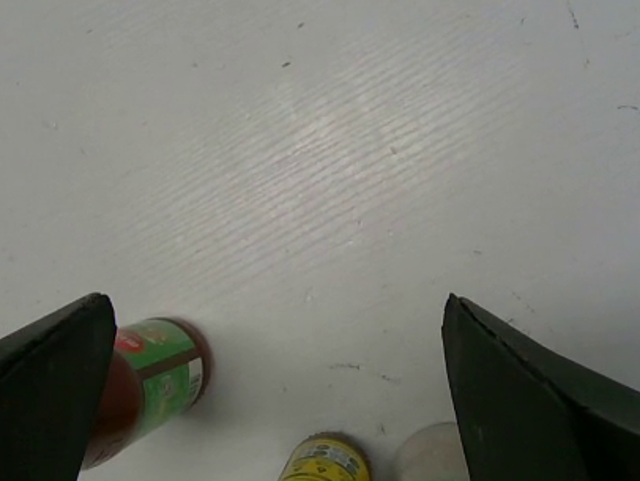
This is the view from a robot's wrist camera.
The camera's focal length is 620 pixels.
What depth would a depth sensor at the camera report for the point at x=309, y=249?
0.325 m
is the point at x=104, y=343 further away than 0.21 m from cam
No
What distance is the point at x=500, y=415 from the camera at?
0.108 m
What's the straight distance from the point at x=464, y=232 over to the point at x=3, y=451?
0.251 m
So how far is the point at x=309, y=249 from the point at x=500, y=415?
0.221 m
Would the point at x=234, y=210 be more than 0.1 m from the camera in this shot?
Yes
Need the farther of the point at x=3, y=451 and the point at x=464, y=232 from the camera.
The point at x=464, y=232
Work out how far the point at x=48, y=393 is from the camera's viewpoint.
0.109 m
